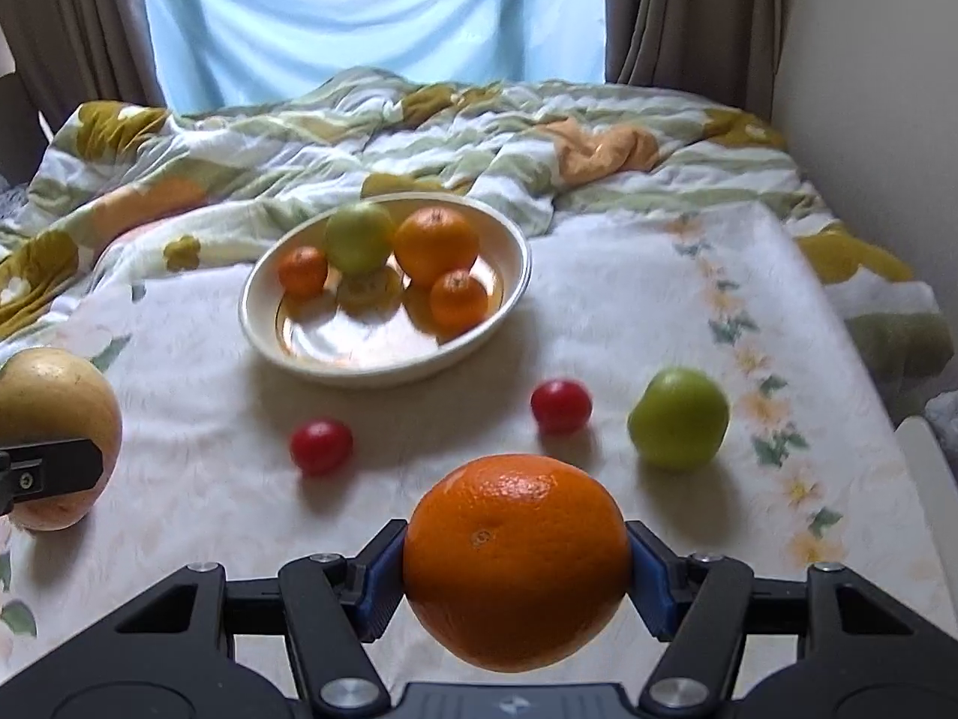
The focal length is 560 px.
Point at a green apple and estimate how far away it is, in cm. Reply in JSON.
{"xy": [679, 418], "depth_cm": 25.5}
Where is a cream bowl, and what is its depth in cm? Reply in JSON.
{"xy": [385, 371], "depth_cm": 28.6}
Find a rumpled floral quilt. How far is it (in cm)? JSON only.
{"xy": [280, 140], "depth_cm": 87.5}
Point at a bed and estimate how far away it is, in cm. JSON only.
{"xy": [655, 298], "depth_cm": 37.1}
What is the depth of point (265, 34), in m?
1.193
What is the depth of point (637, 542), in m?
0.117
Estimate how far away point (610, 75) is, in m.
1.285
